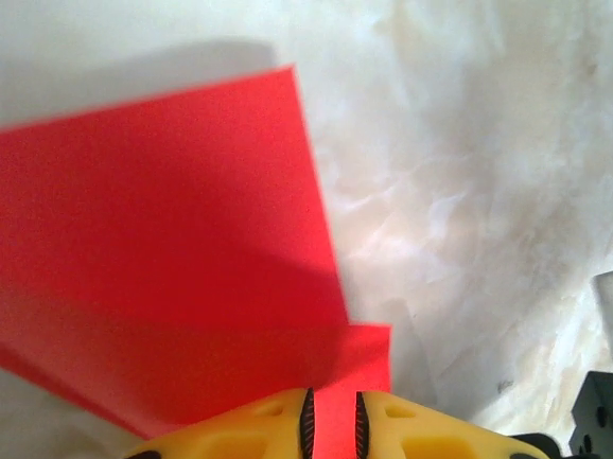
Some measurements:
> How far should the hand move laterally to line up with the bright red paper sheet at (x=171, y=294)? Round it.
0.03 meters to the left.
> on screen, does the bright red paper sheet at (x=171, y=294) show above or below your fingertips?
Above.
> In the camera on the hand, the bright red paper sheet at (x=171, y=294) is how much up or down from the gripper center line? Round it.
0.03 meters up.
